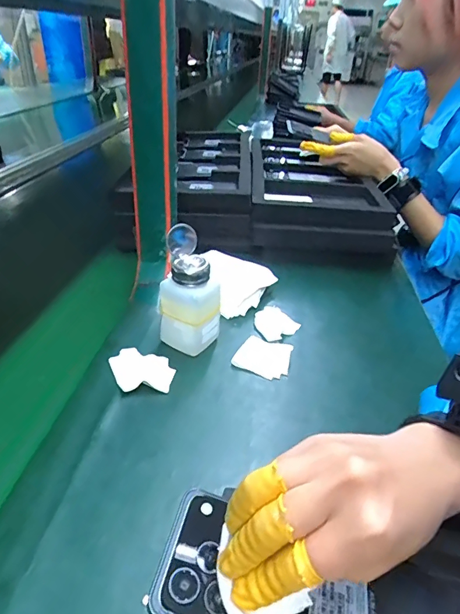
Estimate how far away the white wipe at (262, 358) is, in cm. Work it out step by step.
Endpoints: (231, 358), (288, 372)
Real size: about 6.4 cm
Size in pixels = sqrt((288 - 231)^2 + (372 - 358)^2) = 59 px
Focal length: about 420 px
Distance = focal length * real size / size in pixels = 420 * 6.4 / 59 = 45.6 cm
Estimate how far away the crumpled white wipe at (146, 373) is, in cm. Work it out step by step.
Endpoints: (110, 368), (175, 370)
Real size: about 6.7 cm
Size in pixels = sqrt((175 - 110)^2 + (370 - 368)^2) = 65 px
Distance = focal length * real size / size in pixels = 420 * 6.7 / 65 = 43.3 cm
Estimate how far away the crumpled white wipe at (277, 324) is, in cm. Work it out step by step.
Endpoints: (257, 311), (290, 336)
Real size: about 5.0 cm
Size in pixels = sqrt((290 - 257)^2 + (336 - 311)^2) = 41 px
Distance = focal length * real size / size in pixels = 420 * 5.0 / 41 = 51.2 cm
